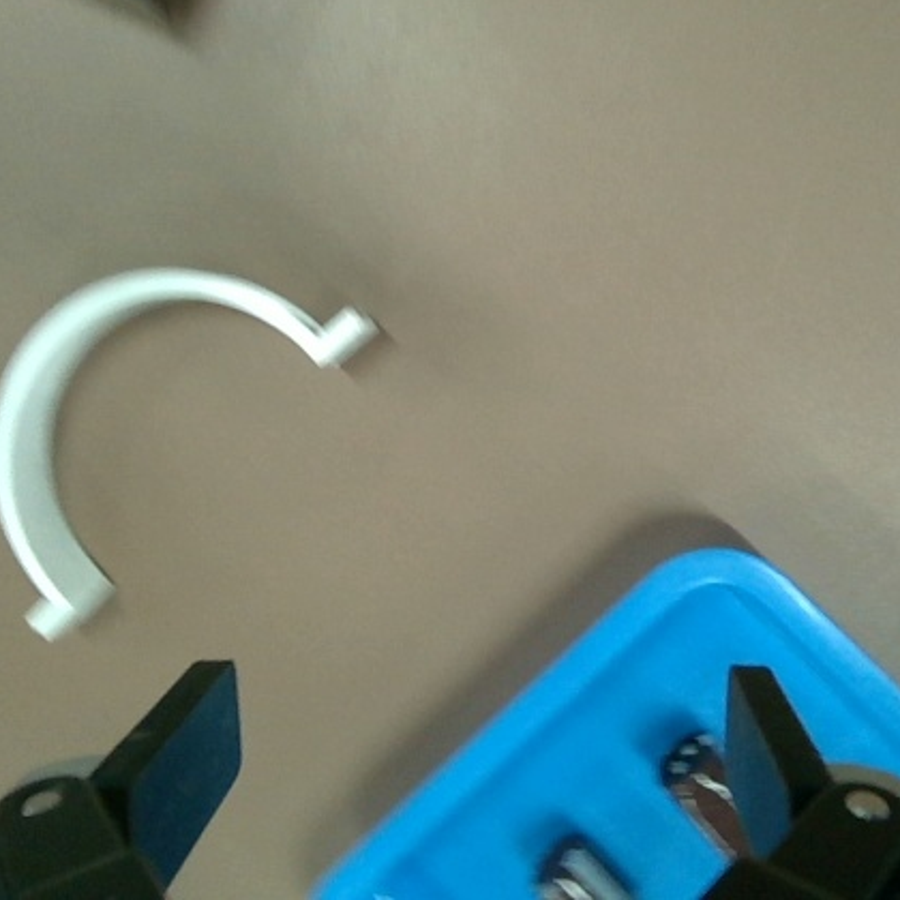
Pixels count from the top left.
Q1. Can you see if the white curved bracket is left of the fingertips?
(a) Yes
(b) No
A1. (a)

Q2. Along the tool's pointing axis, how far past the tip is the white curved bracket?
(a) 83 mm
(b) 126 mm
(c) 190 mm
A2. (c)

